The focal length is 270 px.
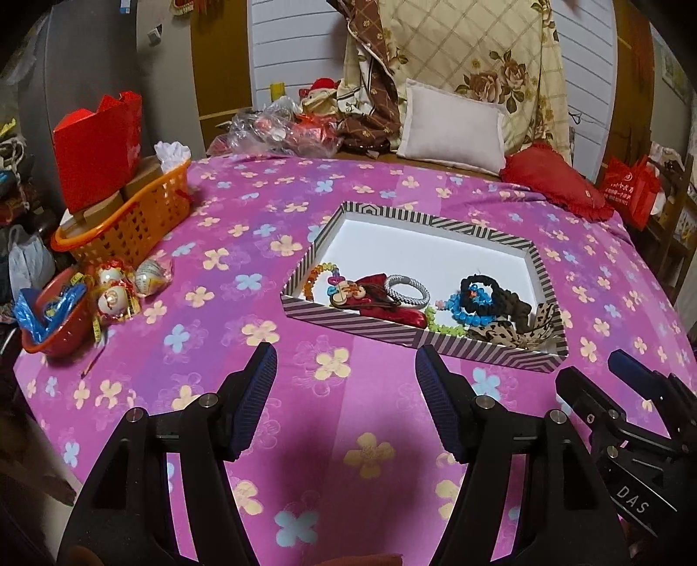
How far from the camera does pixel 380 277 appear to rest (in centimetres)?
33.6

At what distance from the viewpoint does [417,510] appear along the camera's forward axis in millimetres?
154

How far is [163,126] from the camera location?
3.615ft

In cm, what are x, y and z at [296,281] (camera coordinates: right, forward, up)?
(-5.6, 30.8, 0.4)

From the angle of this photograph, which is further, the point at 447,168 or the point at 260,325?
the point at 447,168

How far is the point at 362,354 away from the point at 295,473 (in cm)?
13.7

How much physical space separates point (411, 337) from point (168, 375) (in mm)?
267

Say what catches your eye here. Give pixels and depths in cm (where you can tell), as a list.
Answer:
- pink flowered bedspread (209, 348): 27.1 cm
- black scrunchie (479, 283)

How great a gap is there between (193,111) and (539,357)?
5.386 feet

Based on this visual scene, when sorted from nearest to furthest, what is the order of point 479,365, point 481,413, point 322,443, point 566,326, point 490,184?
point 481,413, point 322,443, point 479,365, point 566,326, point 490,184

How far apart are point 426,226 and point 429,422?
0.303 meters

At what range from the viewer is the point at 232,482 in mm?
169

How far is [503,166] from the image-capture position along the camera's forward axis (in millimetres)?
779

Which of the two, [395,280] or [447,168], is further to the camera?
[447,168]

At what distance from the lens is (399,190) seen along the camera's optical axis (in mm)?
559

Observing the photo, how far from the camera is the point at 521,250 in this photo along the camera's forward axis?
0.377 meters

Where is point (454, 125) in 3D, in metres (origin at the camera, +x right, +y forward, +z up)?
(0.397, 0.792, 0.578)

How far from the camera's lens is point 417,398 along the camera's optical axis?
0.763ft
